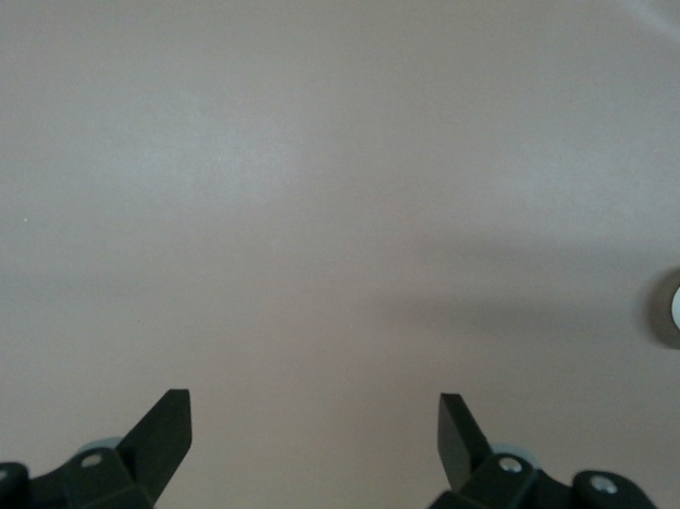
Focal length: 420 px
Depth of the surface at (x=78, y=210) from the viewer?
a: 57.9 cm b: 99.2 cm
a
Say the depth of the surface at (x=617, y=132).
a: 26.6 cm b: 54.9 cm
b
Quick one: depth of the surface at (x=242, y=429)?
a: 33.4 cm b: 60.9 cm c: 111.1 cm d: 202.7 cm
b
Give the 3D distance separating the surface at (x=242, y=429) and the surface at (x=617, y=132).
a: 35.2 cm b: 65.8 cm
b
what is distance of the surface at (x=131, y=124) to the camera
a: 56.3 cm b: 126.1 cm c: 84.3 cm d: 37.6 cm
a
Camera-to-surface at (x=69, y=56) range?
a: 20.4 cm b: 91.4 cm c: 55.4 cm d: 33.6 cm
c
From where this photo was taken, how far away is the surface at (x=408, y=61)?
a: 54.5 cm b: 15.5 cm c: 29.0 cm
a
